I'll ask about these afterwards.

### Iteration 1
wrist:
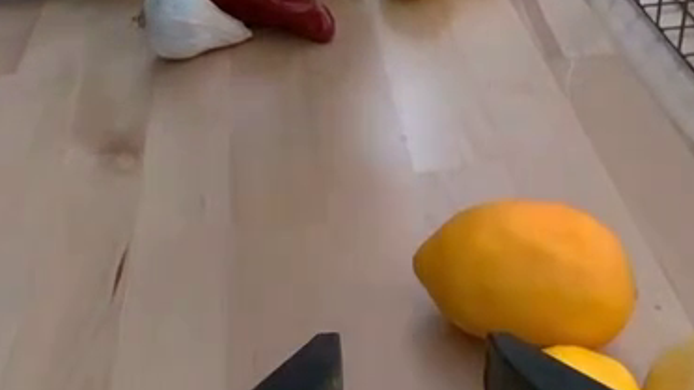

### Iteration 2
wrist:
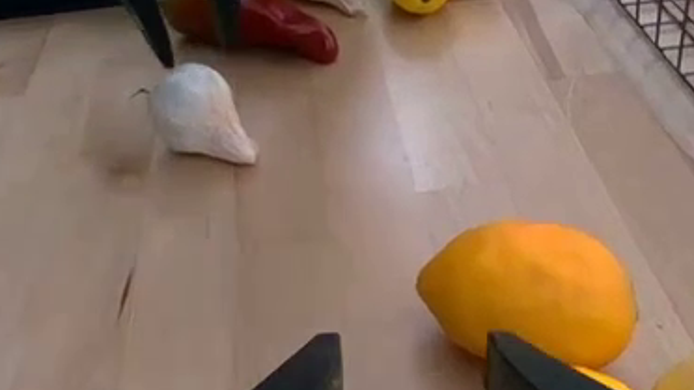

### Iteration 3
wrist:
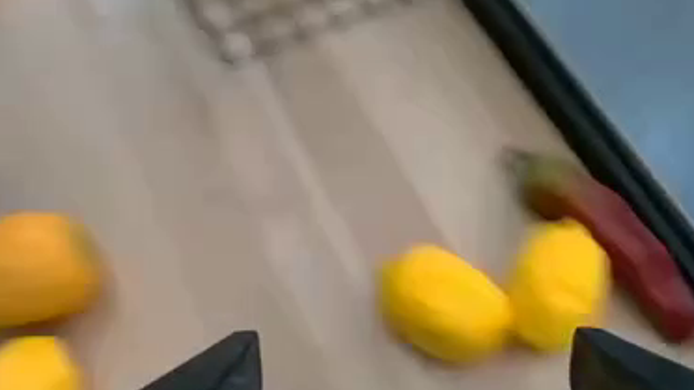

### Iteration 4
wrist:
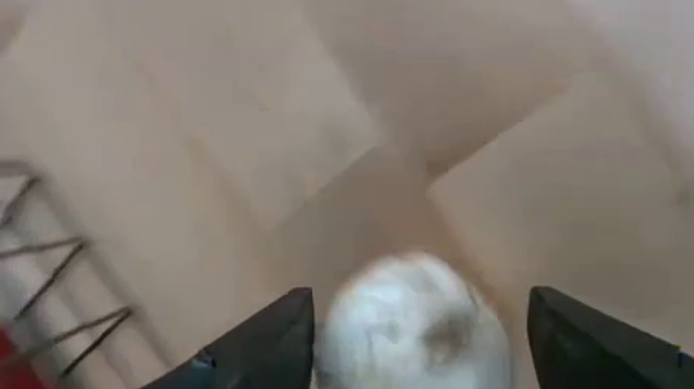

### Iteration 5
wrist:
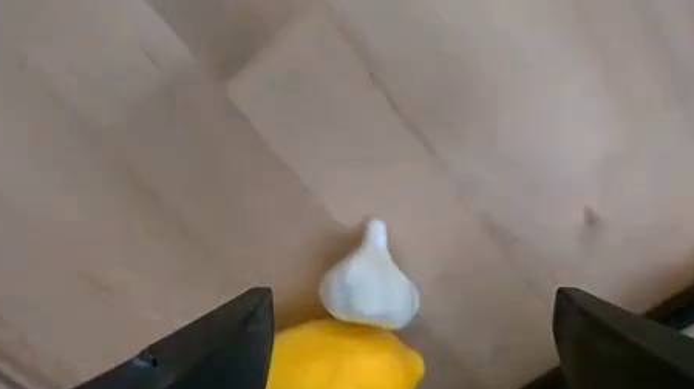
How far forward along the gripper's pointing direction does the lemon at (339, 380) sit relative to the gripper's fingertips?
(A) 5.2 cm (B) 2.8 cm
A
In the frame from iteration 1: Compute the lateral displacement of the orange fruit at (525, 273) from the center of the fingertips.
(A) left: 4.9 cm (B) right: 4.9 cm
B
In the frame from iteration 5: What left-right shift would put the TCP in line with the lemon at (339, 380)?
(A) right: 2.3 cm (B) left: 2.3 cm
B
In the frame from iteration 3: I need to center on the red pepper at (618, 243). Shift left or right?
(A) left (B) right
B
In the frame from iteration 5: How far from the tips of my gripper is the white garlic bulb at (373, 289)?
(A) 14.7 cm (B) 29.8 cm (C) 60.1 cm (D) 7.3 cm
D
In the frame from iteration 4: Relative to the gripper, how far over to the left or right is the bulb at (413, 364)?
left: 0.3 cm
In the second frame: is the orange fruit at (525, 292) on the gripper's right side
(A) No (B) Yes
B
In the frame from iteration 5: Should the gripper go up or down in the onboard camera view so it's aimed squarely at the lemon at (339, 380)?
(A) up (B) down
B
